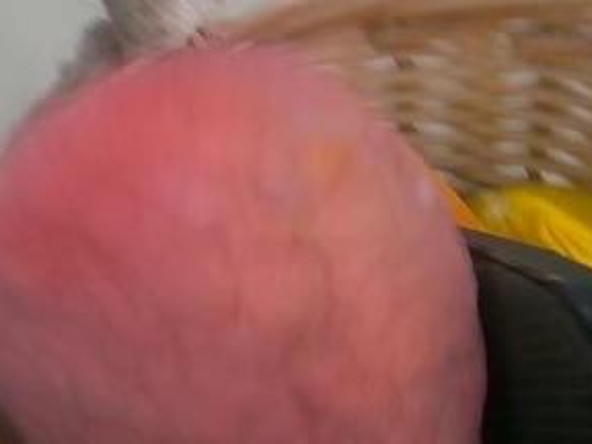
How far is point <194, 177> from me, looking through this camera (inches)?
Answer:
Somewhere near 2.7 in.
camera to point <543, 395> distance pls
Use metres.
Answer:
Maybe 0.077 m.
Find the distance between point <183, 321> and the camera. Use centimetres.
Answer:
6.6 cm from the camera.
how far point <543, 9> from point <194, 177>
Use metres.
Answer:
Around 0.161 m.
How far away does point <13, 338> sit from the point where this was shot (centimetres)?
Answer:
Point <13, 338> sits about 7.0 cm away.
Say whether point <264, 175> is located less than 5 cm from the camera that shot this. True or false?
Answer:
false
